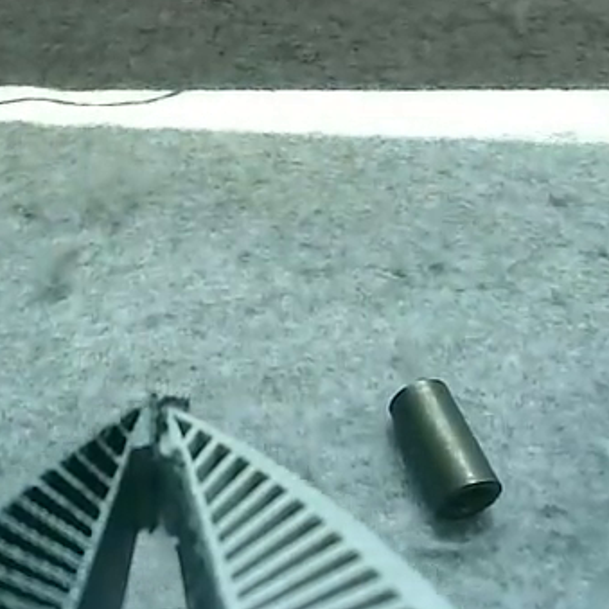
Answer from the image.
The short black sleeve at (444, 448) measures 20 mm across.
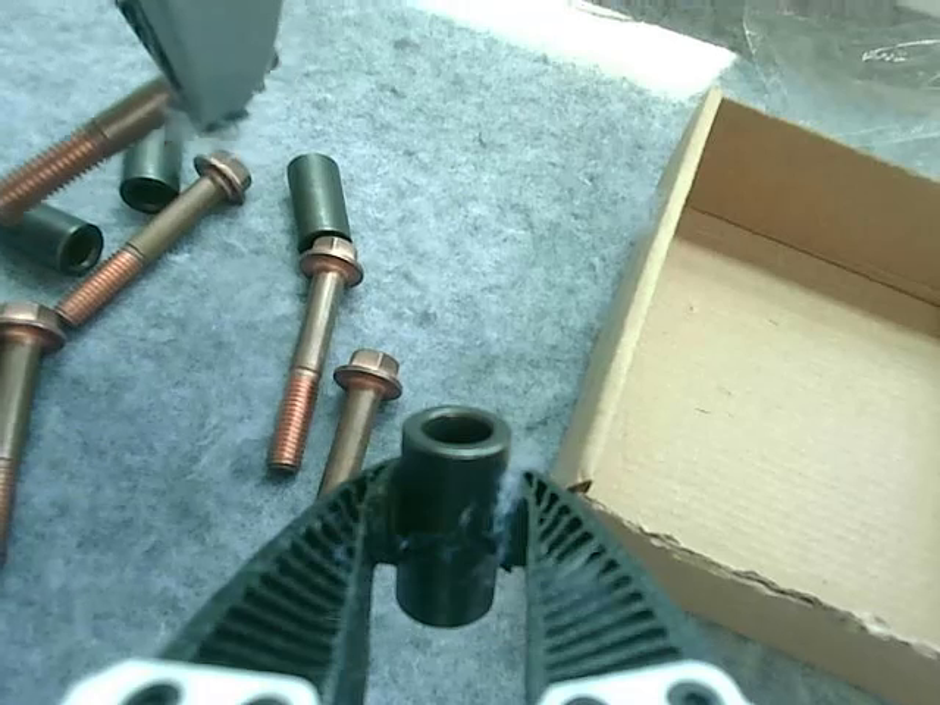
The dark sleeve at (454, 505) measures 19 mm across.
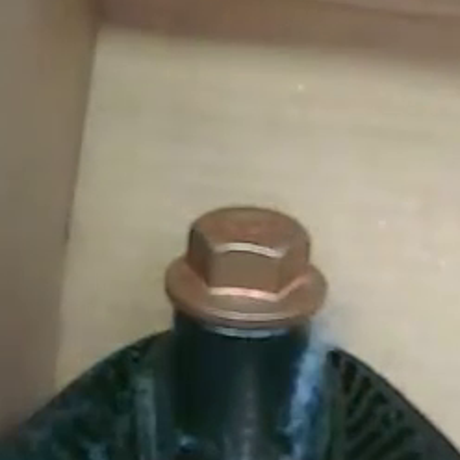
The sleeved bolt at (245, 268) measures 20 mm across.
